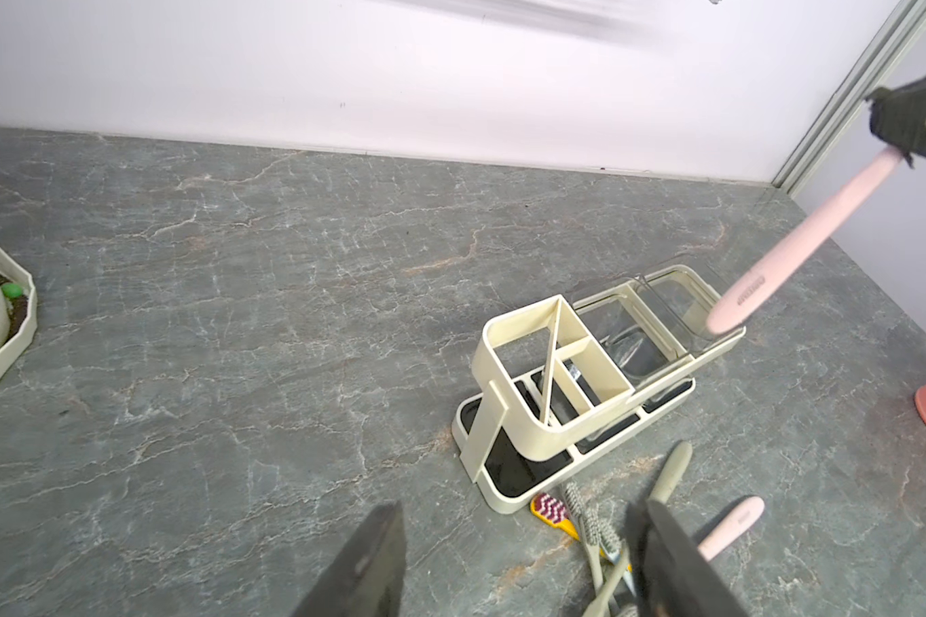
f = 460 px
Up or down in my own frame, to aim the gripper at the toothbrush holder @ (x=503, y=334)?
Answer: down
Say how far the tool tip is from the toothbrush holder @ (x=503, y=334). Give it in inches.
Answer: roughly 8.4 in
